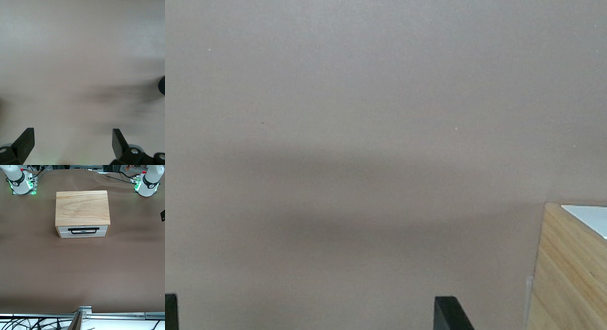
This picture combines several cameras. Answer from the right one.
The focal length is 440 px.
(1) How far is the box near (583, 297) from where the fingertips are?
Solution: Looks like 40.4cm.
